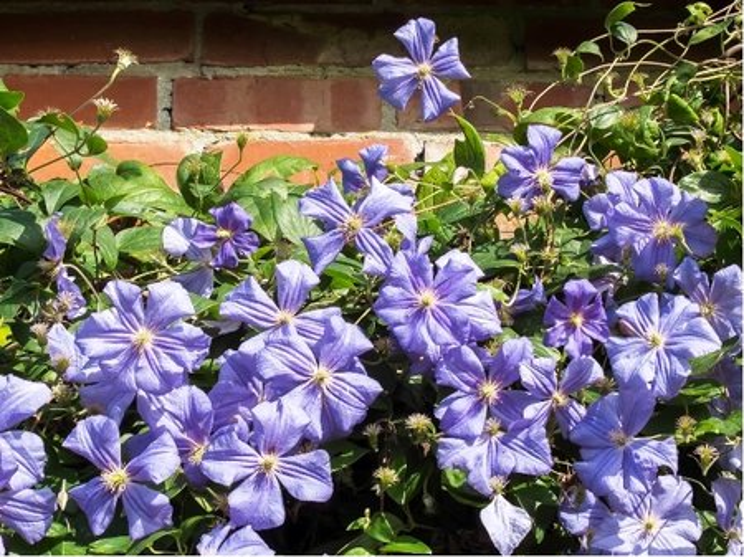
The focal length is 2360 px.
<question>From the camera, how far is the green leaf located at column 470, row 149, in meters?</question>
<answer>2.22m</answer>
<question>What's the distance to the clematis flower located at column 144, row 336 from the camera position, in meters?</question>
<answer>1.98m</answer>
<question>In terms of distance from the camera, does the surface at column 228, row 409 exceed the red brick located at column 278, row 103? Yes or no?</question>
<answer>no</answer>
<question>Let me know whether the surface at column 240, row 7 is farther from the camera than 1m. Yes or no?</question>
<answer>yes</answer>
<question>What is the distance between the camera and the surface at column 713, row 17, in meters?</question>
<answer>2.34m</answer>
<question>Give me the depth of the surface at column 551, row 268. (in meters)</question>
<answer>2.12m</answer>
